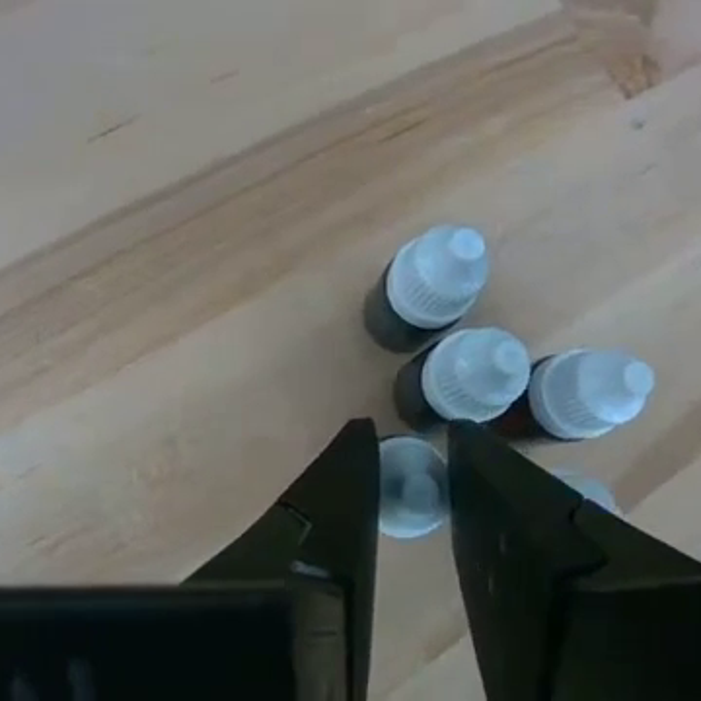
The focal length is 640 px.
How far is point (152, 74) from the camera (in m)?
0.15
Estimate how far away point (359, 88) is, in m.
0.16
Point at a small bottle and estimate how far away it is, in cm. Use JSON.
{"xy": [464, 378], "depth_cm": 11.4}
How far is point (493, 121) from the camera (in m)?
0.17
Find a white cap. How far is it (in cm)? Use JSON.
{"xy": [437, 273], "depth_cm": 11.3}
